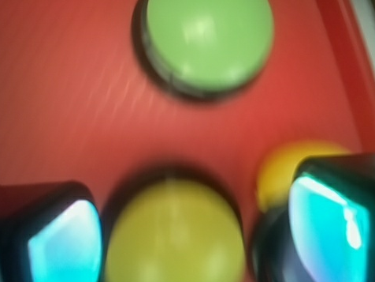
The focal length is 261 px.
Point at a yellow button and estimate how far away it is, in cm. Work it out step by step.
Location: (173, 240)
Endpoints: (111, 234), (241, 234)
Apparent span = 241 - 111 = 130 px
True span: about 6.5 cm
Distance from the camera = focal length * true span / apparent span = 261 * 6.5 / 130 = 13.1 cm
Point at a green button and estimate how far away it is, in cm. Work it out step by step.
Location: (208, 22)
Endpoints: (142, 26), (274, 26)
Apparent span = 274 - 142 = 132 px
True span: about 7.4 cm
Distance from the camera = focal length * true span / apparent span = 261 * 7.4 / 132 = 14.6 cm
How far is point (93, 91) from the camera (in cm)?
15.3
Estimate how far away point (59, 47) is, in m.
0.150
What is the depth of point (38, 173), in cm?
14.3
